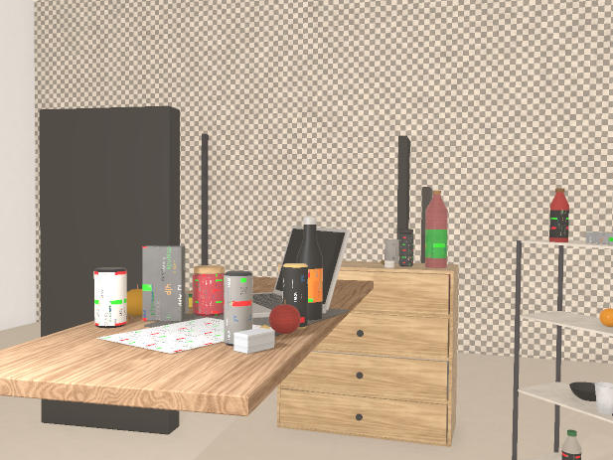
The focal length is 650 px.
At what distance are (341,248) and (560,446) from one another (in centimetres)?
155.0

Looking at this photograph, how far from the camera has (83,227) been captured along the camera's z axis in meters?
2.665

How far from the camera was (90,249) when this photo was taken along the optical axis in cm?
266.2

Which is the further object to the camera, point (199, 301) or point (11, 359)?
point (199, 301)

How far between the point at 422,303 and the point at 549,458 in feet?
2.373

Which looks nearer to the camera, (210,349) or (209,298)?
(210,349)

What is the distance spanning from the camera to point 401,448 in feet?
8.186

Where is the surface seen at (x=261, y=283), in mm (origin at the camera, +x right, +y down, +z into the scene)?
(-148, 178, 2151)

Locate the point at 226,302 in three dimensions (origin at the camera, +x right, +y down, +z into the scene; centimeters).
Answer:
(-14.7, 13.3, 118.7)

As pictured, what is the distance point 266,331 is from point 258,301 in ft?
1.623

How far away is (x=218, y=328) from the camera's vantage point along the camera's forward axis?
4.414 feet

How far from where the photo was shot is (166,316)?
1.424 meters

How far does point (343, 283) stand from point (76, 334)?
106.5cm

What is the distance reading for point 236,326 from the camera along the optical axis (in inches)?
46.40

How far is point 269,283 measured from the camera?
2.153m

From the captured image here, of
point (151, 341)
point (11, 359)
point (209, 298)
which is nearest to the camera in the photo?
point (11, 359)

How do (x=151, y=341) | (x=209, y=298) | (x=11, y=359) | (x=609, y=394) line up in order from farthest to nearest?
(x=609, y=394), (x=209, y=298), (x=151, y=341), (x=11, y=359)

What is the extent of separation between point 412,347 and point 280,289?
3.053ft

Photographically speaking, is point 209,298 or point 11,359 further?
point 209,298

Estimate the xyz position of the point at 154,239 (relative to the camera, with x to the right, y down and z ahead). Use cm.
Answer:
(-61.0, 4.0, 259.8)

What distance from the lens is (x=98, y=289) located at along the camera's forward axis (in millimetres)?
1344

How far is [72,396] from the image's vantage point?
0.931 m

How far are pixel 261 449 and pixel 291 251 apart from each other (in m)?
1.028
